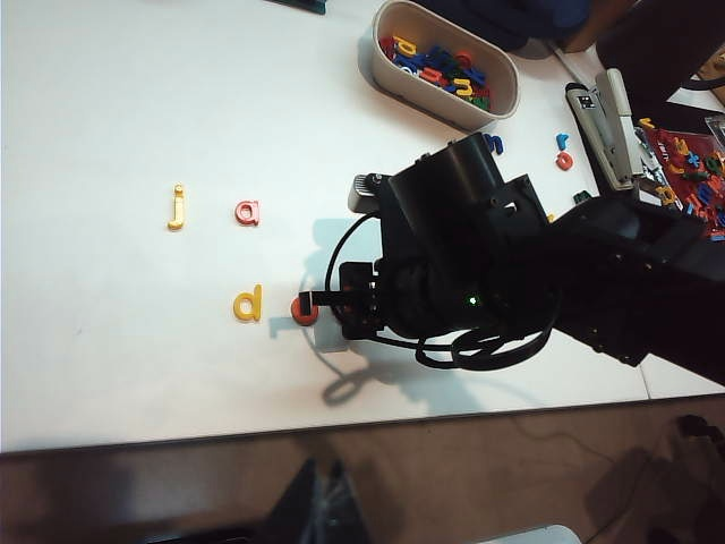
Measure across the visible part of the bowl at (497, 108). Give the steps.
True size ~ 18.6 cm
Opposite edges: (373, 34), (516, 105)
Apparent size = sqrt((516 - 373)**2 + (105 - 34)**2) = 160 px
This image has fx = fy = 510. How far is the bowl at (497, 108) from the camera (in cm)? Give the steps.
Distance from the camera = focal length * true size / apparent size = 510 * 18.6 / 160 = 59.3 cm
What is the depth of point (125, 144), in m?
0.458
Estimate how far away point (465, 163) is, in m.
0.272
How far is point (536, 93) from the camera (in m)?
0.708
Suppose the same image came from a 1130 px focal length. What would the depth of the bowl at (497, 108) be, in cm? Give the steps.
Distance from the camera = focal length * true size / apparent size = 1130 * 18.6 / 160 = 131.4 cm
